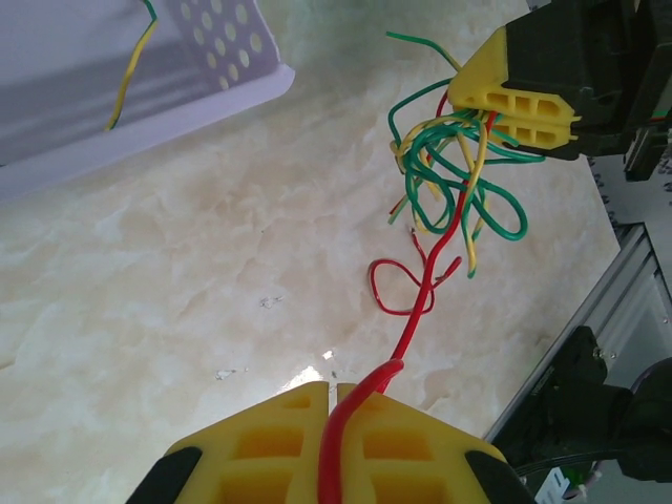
- Estimate how far from the lens the point at <105, 173> is. [cm] Answer in a sentence.
- The depth of the point at <105, 173> is 22.5 centimetres.
- Give me the depth of the point at <307, 274>. [cm] Answer in a sentence.
- Looking through the camera, the point at <307, 274> is about 28.5 centimetres away.
- So how far is the point at <381, 432> from the point at <231, 183> (cm)? Answer in a sentence.
- From the point at <381, 432> to the point at <231, 183> it is 21.7 centimetres.
- distance from camera to the point at <553, 69> (cm)? Answer in a sentence.
- Relative to the camera, the point at <553, 69> sits at a depth of 18.1 centimetres.
- Is it the case that the point at <398, 297> is closer to the camera than the point at <231, 183>? Answer yes or no.
- no
- Along the viewing direction, how far away is the point at <662, 369> (cm)? Answer in a sentence.
- Relative to the camera, the point at <662, 369> sits at a depth of 34.0 centimetres.
- How far from the point at <662, 369> is the point at <398, 297> (cm)? Answer in a sentence.
- The vector from the point at <398, 297> to the point at <662, 369> has a length of 23.2 centimetres.
